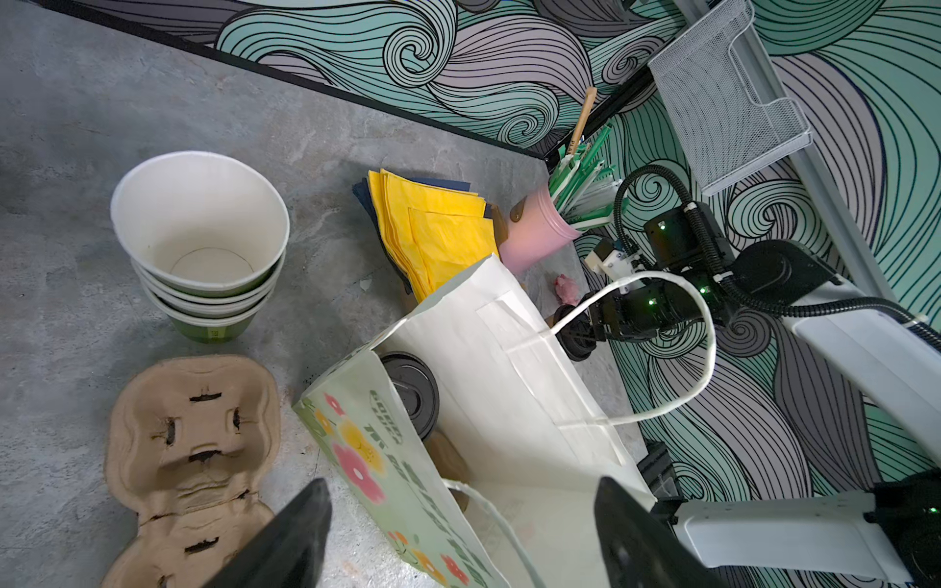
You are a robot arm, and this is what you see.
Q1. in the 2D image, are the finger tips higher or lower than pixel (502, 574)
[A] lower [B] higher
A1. [B] higher

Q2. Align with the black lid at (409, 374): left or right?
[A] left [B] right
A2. [A] left

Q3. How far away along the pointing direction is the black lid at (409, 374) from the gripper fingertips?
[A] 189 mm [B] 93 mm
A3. [A] 189 mm

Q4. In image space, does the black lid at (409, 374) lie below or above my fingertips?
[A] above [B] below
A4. [A] above

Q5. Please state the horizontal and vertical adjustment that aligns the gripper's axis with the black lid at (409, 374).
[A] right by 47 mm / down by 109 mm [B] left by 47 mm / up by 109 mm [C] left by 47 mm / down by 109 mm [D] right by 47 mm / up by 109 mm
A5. [C] left by 47 mm / down by 109 mm

